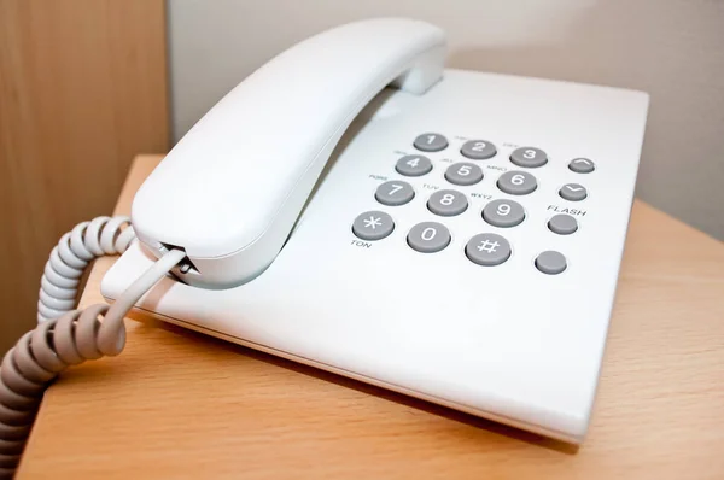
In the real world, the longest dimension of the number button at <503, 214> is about 0.6 inches.
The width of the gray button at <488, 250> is 0.6 inches.
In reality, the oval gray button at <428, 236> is 0.5 inches wide.
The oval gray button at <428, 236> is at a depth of 14.6 inches.
